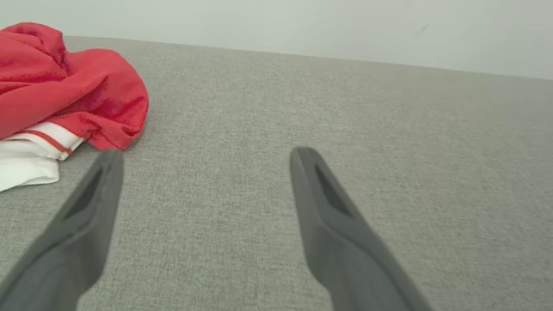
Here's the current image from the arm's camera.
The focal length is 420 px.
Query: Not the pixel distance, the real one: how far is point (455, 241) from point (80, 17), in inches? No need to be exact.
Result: 23
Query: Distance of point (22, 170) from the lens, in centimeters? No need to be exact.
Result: 23
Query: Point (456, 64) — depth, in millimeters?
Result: 691
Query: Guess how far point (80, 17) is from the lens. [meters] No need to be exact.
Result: 0.59
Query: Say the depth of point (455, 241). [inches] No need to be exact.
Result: 10
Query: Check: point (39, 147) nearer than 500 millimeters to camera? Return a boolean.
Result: True
